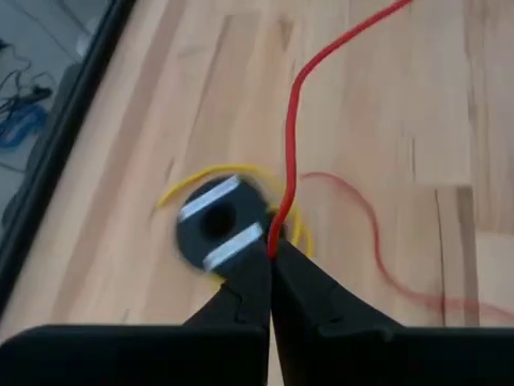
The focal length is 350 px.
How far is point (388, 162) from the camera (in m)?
0.245
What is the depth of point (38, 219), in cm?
33.3
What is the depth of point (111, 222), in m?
0.306
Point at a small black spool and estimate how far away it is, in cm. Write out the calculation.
Position in the image: (223, 219)
Edges: (184, 256), (258, 191)
Span in pixels = √((258 − 184)² + (256 − 191)²) = 98 px
True span ≈ 6.2 cm
Depth = focal length × true span / span in pixels = 350 × 6.2 / 98 = 22.1 cm
